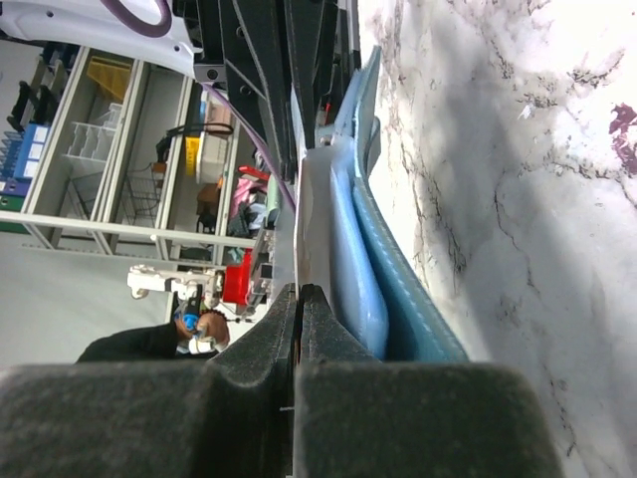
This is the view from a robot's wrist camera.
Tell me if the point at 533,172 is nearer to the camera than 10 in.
Yes.
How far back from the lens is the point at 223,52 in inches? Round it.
Roughly 9 in.
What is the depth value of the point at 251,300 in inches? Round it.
About 42 in.
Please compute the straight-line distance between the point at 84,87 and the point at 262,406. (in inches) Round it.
Somewhere around 113 in.
